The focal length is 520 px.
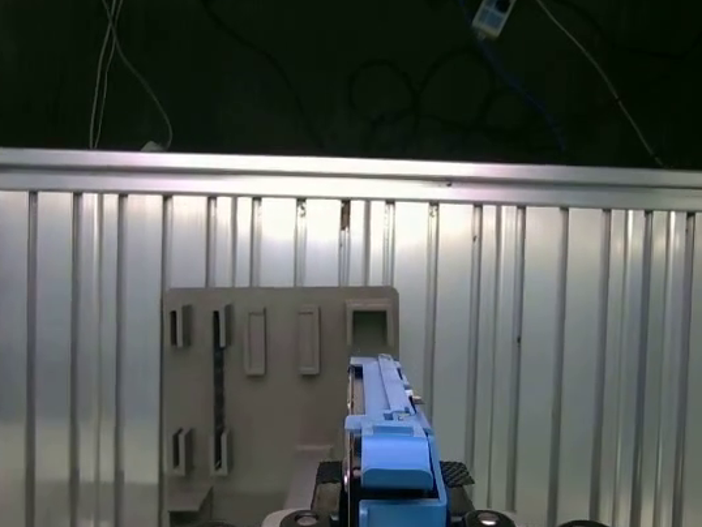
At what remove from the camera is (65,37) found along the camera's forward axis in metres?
1.31

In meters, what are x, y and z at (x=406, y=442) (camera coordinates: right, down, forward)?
(0.014, 0.045, 0.129)

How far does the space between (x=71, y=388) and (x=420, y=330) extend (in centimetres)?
32.1

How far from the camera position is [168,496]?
45.2 centimetres

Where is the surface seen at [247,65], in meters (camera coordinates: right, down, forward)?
(-0.257, -0.489, 1.302)

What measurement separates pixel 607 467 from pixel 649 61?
3.987ft

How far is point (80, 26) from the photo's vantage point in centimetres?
130.7

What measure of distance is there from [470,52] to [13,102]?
44.96 inches

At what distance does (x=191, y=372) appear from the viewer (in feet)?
1.50

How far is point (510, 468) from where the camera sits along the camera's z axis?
0.47 metres

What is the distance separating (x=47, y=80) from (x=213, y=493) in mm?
1247

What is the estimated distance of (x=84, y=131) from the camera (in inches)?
51.02

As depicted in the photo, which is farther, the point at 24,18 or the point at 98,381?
the point at 24,18

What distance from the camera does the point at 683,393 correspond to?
472 millimetres

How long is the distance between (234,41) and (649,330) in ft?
3.86

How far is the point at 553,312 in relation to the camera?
473 millimetres

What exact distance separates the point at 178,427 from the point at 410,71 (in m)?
1.09

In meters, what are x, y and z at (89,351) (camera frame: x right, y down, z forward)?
(-0.236, 0.080, 0.462)

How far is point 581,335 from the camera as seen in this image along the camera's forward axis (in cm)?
47.3

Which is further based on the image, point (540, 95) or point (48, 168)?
point (540, 95)

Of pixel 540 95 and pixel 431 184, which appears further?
pixel 540 95
